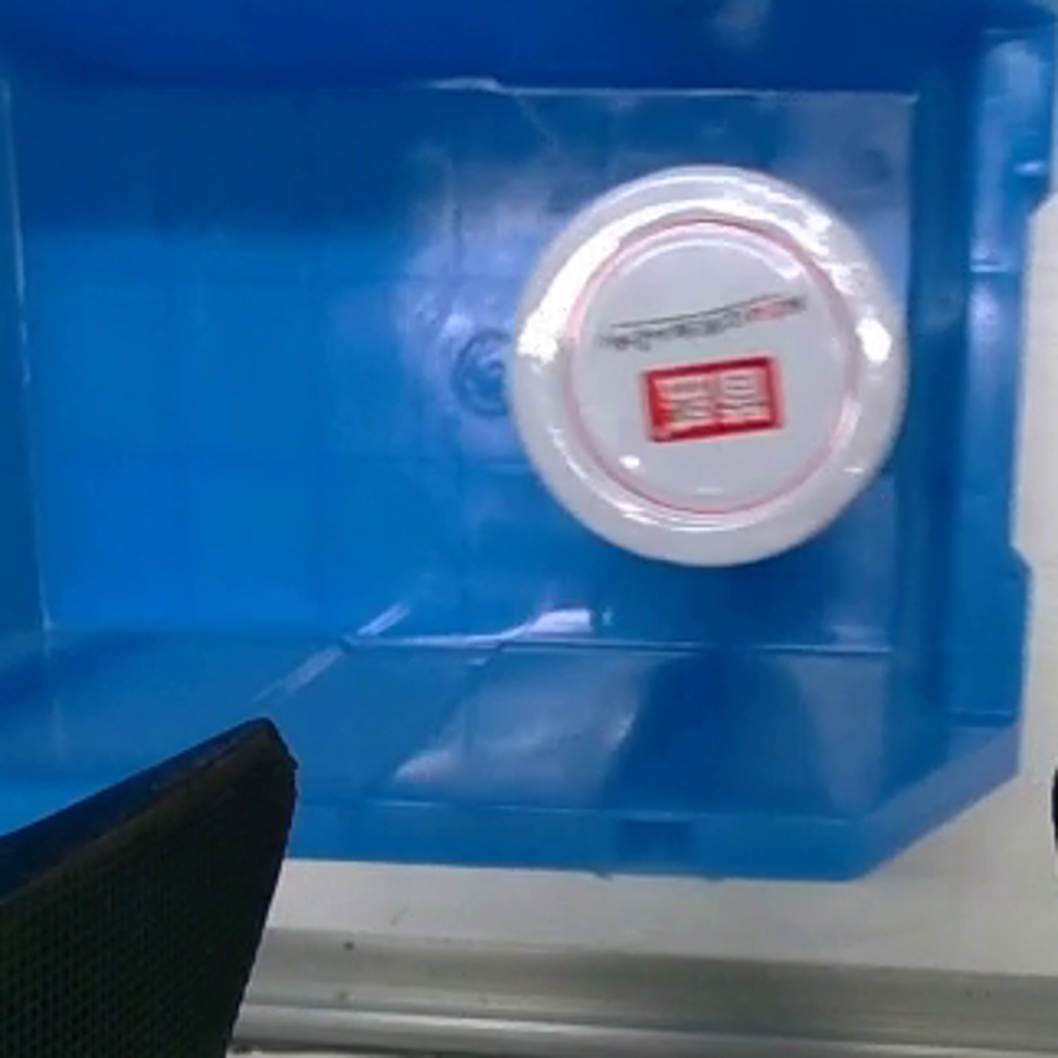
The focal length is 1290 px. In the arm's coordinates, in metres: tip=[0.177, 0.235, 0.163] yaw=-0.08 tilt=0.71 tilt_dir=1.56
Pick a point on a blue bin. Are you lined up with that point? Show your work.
Blue bin: at (129, 155)
Where the gripper would land if lowered straight down: (736, 574)
Gap right in the picture ≈ -0.138 m
Gap up in the picture ≈ 0.093 m
Picture right, in the arm's axes = (cos(yaw), sin(yaw)) = (cos(-0.08), sin(-0.08)) = (0.997, -0.080)
Picture up, in the arm's axes = (-sin(yaw), cos(yaw)) = (0.080, 0.997)
Move = gap right × picture right + gap up × picture up = -0.138 × (0.997, -0.080) + 0.093 × (0.080, 0.997) = (-0.130, 0.104) m
New position = tip + move = (0.177, 0.235) + (-0.130, 0.104) = (0.047, 0.339) m
Distance to move = √((-0.130)² + 0.104²) = 0.166 m
Lined up (within 0.02 m)? 0.166 ≥ 0.02, so no
